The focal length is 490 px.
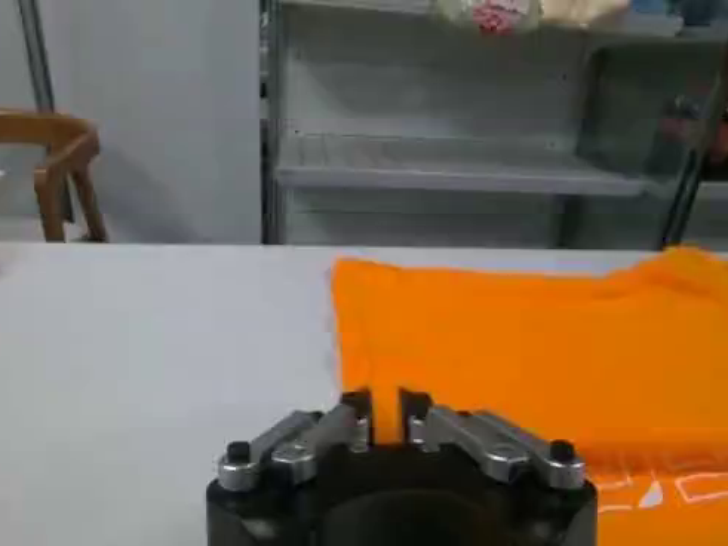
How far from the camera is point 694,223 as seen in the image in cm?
169.6

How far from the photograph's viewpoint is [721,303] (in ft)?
1.471

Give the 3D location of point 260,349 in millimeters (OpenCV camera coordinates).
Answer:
(-71, 52, 331)

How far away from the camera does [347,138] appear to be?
1410 millimetres

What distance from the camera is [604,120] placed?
139.2 centimetres

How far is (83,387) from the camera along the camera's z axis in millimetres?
282

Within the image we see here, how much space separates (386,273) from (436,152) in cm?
96.0

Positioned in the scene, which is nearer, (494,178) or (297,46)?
(494,178)

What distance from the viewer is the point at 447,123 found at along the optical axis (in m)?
1.461

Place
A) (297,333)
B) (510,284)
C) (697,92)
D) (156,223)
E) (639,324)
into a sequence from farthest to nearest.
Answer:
(156,223), (697,92), (510,284), (639,324), (297,333)

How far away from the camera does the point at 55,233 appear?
1.071 meters

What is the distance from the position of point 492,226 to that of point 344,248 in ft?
3.790

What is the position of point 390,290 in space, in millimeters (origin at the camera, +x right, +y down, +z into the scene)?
(23, 15, 423)

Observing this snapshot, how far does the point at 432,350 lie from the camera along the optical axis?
0.344 meters

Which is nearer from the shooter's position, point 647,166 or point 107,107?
point 647,166

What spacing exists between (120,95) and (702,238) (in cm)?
199.5

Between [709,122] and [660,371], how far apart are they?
99.8cm

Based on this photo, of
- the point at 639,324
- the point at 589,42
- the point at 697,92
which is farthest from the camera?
the point at 589,42

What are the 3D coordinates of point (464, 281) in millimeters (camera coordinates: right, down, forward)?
(91, 8, 447)

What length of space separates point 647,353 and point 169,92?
1.520 metres

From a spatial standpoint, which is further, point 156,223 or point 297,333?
point 156,223

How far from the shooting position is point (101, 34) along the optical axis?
55.76 inches

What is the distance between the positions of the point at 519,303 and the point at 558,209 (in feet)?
4.214
